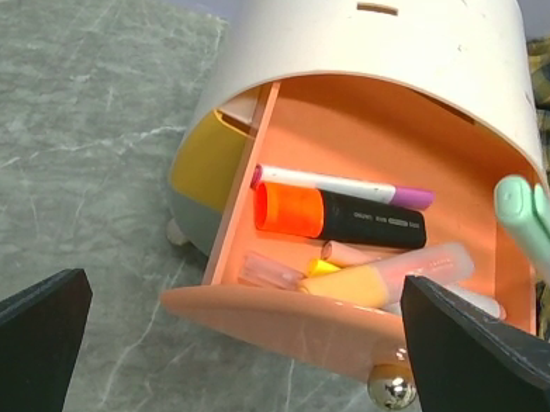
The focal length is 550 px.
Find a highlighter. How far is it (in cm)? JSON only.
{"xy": [290, 210], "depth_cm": 27.6}
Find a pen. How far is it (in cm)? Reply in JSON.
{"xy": [525, 213], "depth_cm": 23.9}
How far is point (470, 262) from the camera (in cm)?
31.3
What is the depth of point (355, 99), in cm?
33.7
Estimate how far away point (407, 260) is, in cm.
28.9
